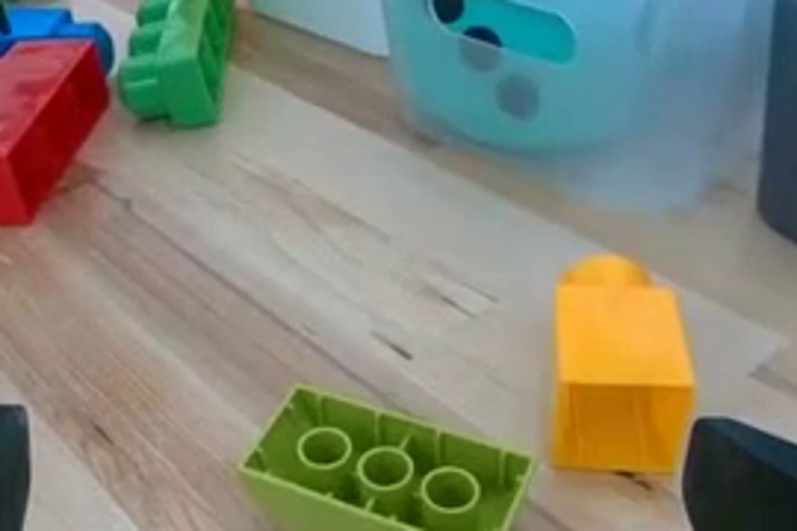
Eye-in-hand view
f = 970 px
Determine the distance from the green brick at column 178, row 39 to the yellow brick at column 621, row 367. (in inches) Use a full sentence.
Between the green brick at column 178, row 39 and the yellow brick at column 621, row 367, the distance is 9.9 inches.

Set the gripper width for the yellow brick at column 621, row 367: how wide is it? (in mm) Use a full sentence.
To grasp the yellow brick at column 621, row 367, the gripper must open about 33 millimeters.

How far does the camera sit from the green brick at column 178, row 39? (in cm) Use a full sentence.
The range from the camera to the green brick at column 178, row 39 is 40.9 centimeters.

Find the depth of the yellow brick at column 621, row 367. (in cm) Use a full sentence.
The depth of the yellow brick at column 621, row 367 is 23.2 centimeters.

